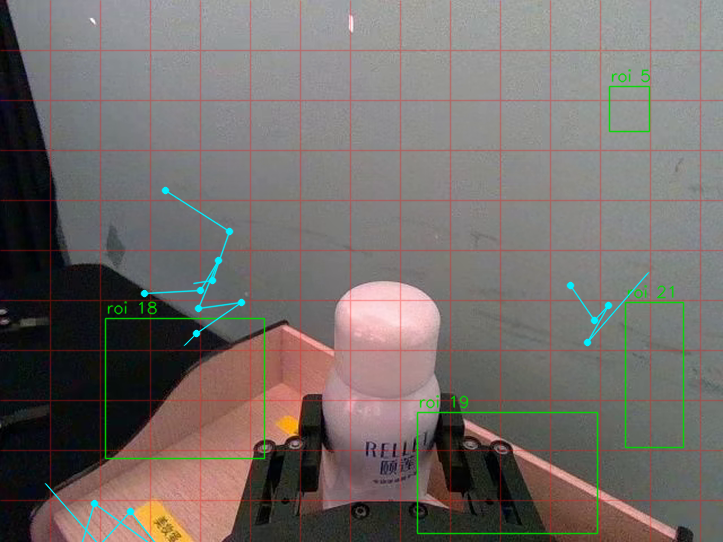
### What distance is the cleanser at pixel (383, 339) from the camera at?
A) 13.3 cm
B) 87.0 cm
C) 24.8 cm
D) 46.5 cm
A) 13.3 cm

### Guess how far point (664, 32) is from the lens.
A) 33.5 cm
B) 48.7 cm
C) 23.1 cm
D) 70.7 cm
C) 23.1 cm

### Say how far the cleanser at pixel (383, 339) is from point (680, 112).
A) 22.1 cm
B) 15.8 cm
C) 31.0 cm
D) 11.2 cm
A) 22.1 cm

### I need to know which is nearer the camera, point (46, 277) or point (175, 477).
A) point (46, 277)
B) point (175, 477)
B) point (175, 477)

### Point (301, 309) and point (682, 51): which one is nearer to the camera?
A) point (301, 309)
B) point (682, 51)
B) point (682, 51)

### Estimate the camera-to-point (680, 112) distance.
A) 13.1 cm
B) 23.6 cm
B) 23.6 cm

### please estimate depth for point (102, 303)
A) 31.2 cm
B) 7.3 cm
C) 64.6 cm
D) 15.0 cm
C) 64.6 cm

